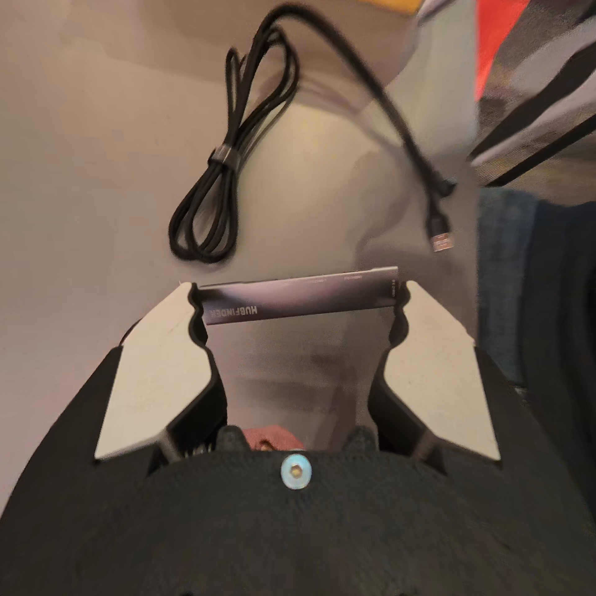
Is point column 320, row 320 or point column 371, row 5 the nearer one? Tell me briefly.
Should be point column 320, row 320.
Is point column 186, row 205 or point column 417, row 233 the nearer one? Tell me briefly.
Should be point column 186, row 205.
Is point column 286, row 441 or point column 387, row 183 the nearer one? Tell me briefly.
Should be point column 286, row 441.
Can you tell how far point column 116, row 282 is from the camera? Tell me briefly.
Roughly 18.0 centimetres from the viewpoint.
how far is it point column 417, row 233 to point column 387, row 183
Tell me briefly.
approx 5.0 centimetres
